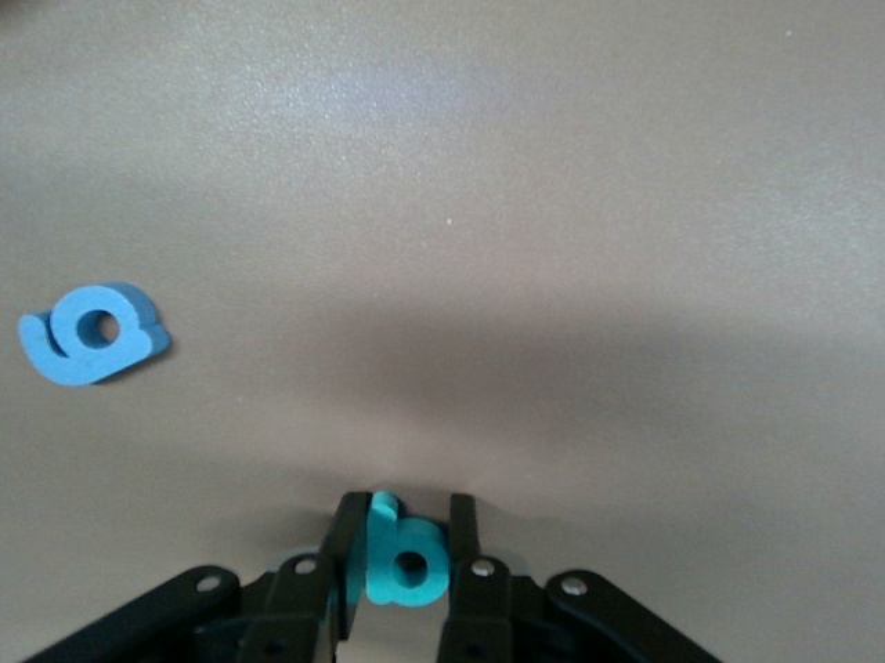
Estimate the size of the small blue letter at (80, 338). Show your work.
Physical span ~ 3.4 cm
Endpoints: (31, 363), (151, 304)
Apparent span = sqrt((151 - 31)**2 + (363 - 304)**2) = 134 px
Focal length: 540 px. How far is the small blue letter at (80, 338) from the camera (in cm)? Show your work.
Distance = focal length * physical span / apparent span = 540 * 3.4 / 134 = 13.7 cm
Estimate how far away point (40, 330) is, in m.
0.138
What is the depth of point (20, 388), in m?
0.150
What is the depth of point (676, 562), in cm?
15.9
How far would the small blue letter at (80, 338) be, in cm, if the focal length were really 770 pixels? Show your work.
Distance = focal length * physical span / apparent span = 770 * 3.4 / 134 = 19.5 cm
